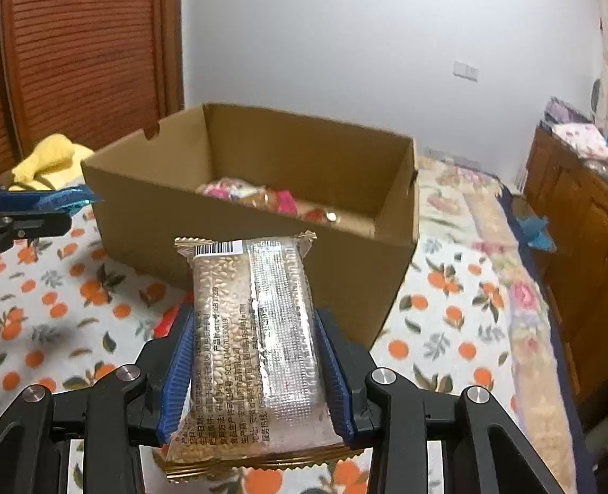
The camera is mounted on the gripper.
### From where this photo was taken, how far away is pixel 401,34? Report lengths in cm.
160.9 cm.

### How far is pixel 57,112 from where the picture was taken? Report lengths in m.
0.711 m.

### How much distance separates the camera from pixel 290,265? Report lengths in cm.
12.5 cm.

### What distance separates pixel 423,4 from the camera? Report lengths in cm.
145.3 cm.

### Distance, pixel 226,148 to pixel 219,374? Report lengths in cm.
41.8 cm.

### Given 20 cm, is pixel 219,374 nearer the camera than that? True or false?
True.

